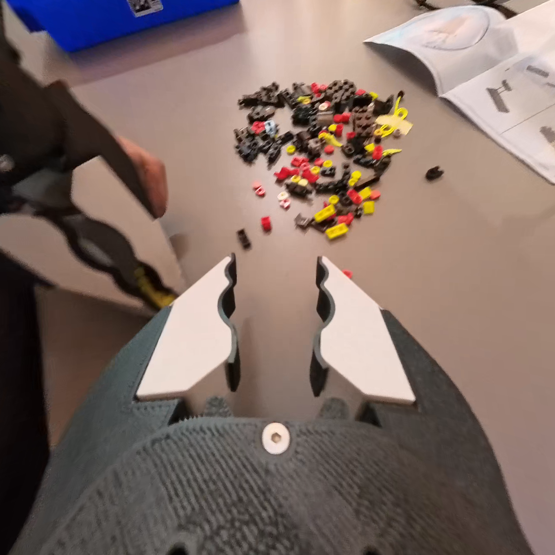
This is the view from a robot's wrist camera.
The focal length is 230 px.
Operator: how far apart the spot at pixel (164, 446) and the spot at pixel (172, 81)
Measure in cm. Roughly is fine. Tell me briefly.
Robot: It comes to 39 centimeters.
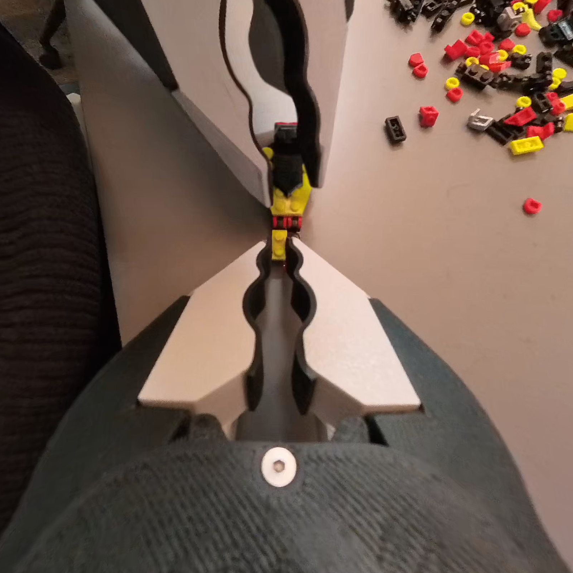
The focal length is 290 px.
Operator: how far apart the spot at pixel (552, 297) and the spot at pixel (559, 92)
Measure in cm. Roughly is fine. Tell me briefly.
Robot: It comes to 13 centimeters.
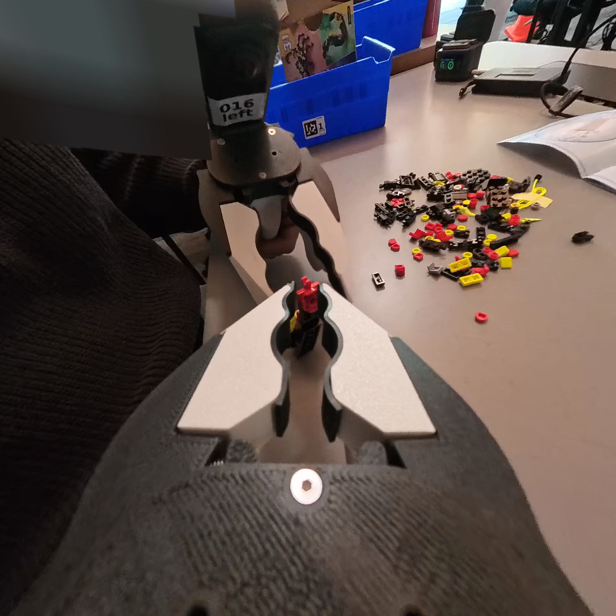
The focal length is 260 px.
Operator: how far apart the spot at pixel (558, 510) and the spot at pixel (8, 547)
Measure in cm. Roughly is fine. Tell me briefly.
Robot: It comes to 29 centimeters.
